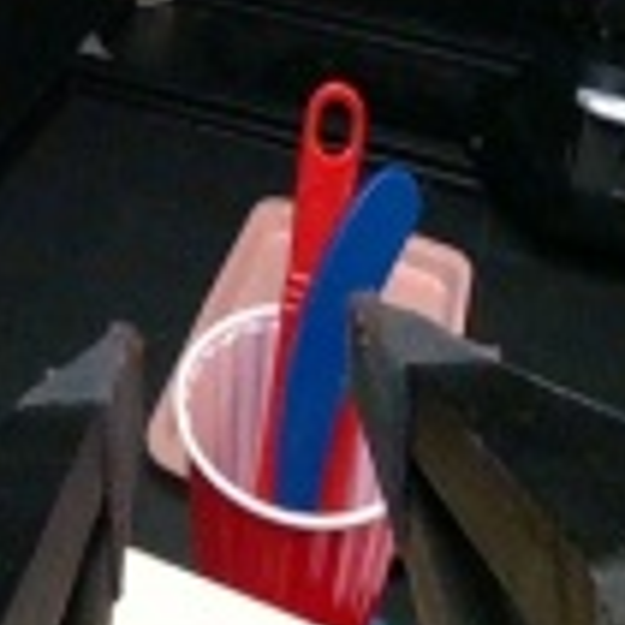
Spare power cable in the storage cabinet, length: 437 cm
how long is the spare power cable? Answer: The spare power cable is 437 cm long.
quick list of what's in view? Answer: cup, red utensil, blue utensil, pink tray, gripper fingers, white item at the bottom
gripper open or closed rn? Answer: open
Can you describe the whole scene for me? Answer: A red cup with a white rim holds a red-handled utensil and a blue one, with a pink tray behind it. Two dark gripper fingers reach in from the left and right. The surface around them is dark, and a plain white item shows at the bottom edge.
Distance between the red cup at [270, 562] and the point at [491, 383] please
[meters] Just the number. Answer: 0.230
